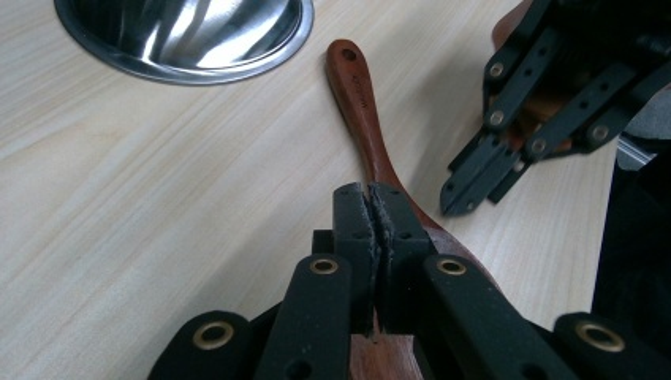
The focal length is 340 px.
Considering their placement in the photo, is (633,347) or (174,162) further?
(174,162)

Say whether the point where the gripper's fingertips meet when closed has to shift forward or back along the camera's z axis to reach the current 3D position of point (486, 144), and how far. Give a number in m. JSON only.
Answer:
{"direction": "forward", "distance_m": 0.039}

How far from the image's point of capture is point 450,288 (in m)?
0.066

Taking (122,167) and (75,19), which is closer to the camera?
(122,167)

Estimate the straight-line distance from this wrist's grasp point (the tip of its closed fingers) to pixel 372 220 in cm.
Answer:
2.0

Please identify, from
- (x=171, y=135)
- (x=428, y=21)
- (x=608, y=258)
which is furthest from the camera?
(x=608, y=258)

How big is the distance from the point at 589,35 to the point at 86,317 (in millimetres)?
229

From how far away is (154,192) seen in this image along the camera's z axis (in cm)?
15.4

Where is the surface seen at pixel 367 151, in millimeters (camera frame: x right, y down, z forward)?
(17, -20, 179)

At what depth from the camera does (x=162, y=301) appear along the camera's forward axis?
135 millimetres

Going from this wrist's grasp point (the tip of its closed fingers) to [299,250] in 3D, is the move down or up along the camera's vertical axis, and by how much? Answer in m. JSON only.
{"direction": "down", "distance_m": 0.020}

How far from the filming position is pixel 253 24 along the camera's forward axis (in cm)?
20.7

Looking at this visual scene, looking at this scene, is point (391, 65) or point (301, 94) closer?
point (301, 94)

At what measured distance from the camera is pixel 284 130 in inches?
7.24

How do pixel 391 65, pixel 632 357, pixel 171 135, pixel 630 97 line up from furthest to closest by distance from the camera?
1. pixel 391 65
2. pixel 171 135
3. pixel 630 97
4. pixel 632 357

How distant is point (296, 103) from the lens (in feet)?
0.636

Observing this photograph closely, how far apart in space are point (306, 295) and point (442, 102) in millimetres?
189

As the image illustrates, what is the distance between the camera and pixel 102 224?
14.3 centimetres

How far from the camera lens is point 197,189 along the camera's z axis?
15.8 centimetres

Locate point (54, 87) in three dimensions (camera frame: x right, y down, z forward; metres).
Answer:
(-0.137, -0.050, 0.166)

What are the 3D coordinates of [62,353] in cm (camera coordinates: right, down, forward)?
(-9.7, 5.8, 12.1)

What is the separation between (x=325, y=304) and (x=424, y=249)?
3.0 cm

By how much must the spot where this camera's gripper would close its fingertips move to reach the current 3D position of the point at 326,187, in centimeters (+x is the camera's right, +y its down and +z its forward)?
(-1.4, -0.9, 6.0)

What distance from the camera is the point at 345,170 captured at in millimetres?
181

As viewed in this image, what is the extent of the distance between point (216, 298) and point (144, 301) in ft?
0.087

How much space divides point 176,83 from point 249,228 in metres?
0.091

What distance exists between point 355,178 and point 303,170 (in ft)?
0.090
